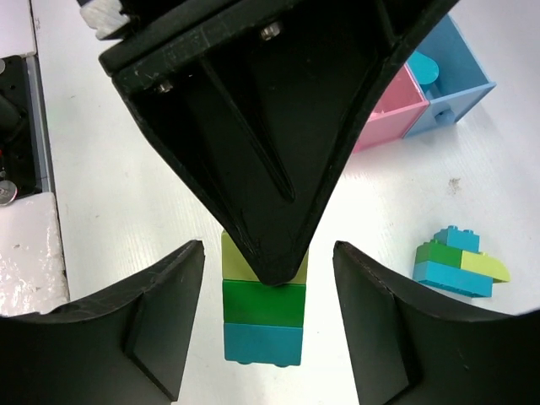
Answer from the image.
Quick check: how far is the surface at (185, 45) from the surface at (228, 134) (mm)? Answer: 27 millimetres
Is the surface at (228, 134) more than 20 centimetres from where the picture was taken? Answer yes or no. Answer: no
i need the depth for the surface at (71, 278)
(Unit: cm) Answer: 34.7 centimetres
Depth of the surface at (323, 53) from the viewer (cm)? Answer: 7.9 centimetres
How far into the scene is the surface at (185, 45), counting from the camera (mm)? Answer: 69 millimetres
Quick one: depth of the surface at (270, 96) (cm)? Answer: 8.6 centimetres
